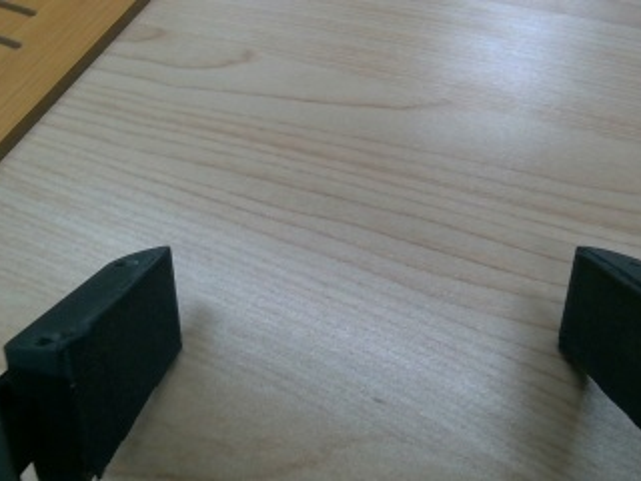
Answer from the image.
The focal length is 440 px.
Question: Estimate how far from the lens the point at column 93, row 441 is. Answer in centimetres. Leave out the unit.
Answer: 6

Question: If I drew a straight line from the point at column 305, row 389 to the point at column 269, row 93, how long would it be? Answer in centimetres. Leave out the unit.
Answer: 9

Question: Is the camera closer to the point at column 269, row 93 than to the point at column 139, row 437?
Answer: nope

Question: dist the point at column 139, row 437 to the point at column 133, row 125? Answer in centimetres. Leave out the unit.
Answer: 9

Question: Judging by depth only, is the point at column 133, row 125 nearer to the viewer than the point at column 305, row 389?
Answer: nope

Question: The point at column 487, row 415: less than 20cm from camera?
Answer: yep

